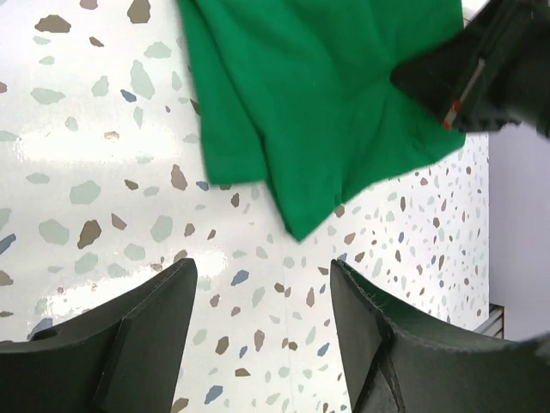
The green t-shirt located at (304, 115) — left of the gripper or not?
no
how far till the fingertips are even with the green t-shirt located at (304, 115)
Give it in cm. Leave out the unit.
18
